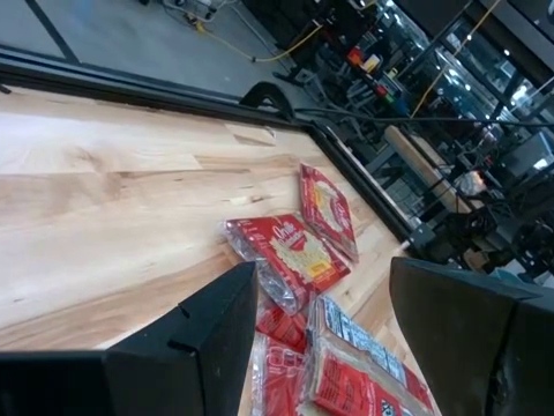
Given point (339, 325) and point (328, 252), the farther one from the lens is point (328, 252).
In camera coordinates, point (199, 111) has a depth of 508 mm.
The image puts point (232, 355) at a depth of 78 mm.
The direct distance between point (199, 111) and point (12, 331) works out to 369 mm.
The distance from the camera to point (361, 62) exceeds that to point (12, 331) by 3225 mm.
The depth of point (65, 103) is 345 mm.
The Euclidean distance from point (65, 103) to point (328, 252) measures 326 mm.
